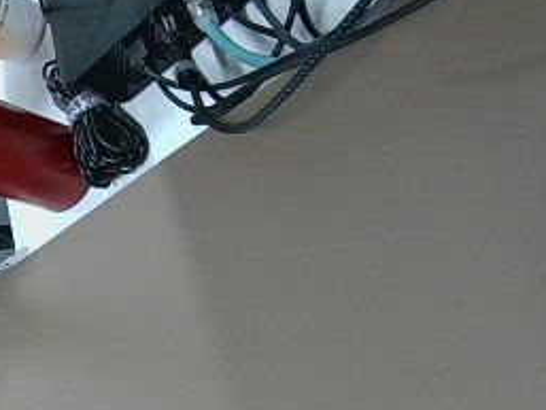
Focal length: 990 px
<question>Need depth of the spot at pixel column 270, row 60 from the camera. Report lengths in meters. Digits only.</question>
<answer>0.571</answer>
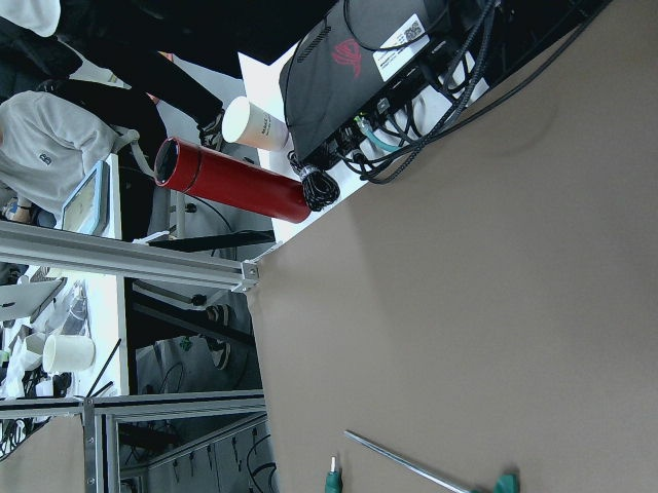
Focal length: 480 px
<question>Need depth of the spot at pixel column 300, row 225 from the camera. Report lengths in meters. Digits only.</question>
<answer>0.710</answer>
